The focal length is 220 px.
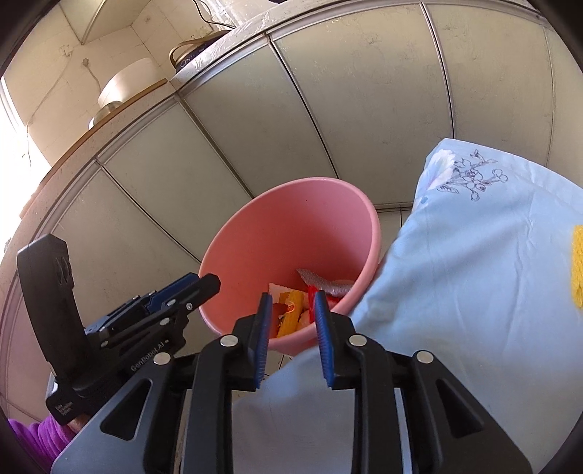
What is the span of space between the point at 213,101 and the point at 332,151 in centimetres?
41.6

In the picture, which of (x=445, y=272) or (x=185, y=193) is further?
(x=185, y=193)

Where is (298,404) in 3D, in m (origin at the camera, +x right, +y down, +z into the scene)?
(0.005, 0.119, 0.131)

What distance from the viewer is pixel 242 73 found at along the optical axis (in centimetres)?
49.2

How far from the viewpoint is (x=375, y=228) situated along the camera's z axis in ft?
0.626

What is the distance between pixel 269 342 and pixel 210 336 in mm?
647

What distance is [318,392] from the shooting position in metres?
0.133

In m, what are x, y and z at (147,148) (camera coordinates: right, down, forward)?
(-0.419, -0.264, 0.512)

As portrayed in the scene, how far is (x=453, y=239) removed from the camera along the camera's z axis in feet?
0.507

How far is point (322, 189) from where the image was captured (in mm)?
287

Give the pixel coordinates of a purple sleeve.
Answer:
(33, 438)

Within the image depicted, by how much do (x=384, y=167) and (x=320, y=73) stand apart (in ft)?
1.116

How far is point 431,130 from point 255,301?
604 millimetres

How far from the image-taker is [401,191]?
0.679 metres

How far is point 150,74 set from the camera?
59.9cm

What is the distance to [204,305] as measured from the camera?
9.23 inches

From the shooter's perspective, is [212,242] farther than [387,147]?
No
